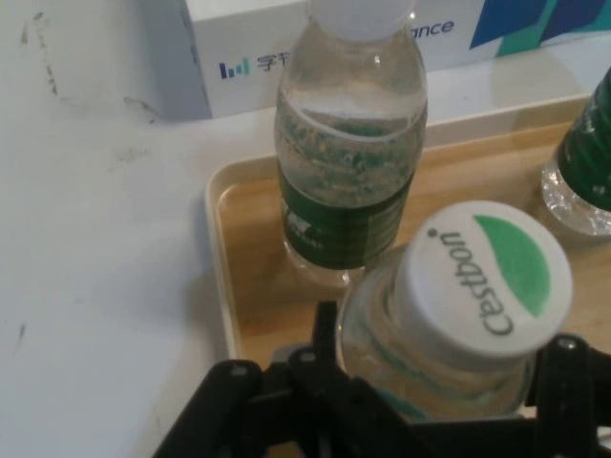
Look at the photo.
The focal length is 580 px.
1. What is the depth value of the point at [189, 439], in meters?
0.106 m
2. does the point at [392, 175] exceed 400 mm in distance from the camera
No
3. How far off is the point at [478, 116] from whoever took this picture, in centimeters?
35.5 cm
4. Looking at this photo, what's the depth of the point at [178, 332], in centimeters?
30.4 cm
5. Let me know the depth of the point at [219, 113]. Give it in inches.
14.6 in
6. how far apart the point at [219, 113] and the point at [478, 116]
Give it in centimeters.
16.2 cm
